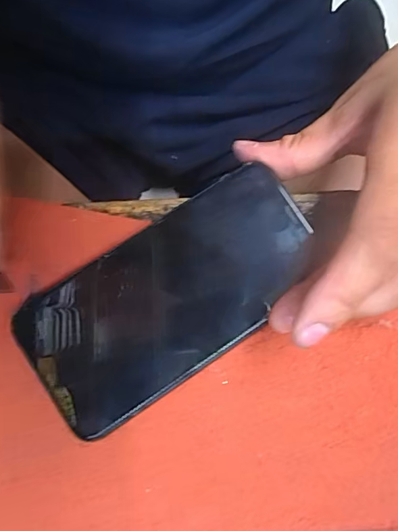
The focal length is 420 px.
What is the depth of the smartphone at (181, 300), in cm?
19.8
